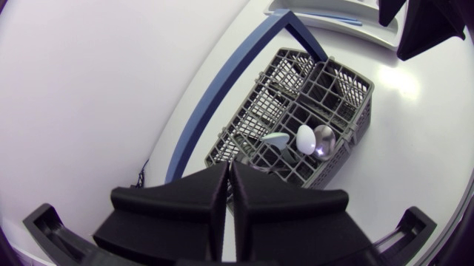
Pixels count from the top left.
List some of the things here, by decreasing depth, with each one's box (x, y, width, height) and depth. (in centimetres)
- blue utensil: [302, 13, 60, 13], 24.6 cm
- white spoon: [261, 132, 37, 32], 14.6 cm
- white spoon: [296, 125, 20, 30], 13.4 cm
- metal spoon: [313, 125, 23, 36], 12.8 cm

